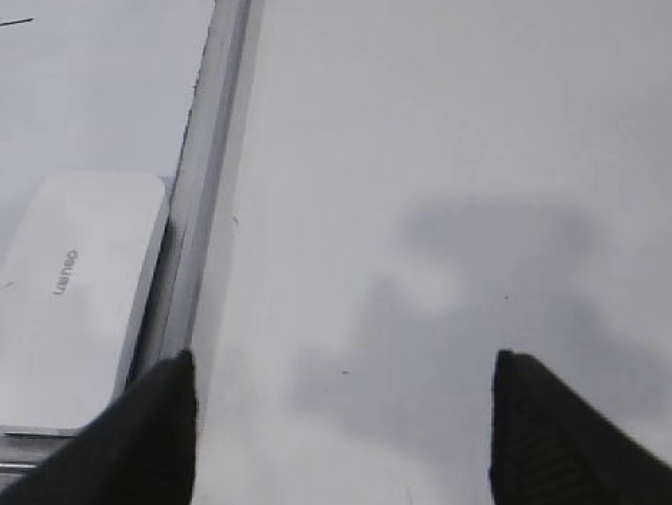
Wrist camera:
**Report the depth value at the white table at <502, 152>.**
Measured from the camera, the white table at <502, 152> is 0.402 meters away.

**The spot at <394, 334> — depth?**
From the viewpoint of this photo, the spot at <394, 334> is 0.339 meters away.

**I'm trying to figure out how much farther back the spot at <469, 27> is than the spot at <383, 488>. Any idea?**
The depth of the spot at <469, 27> exceeds that of the spot at <383, 488> by 0.164 meters.

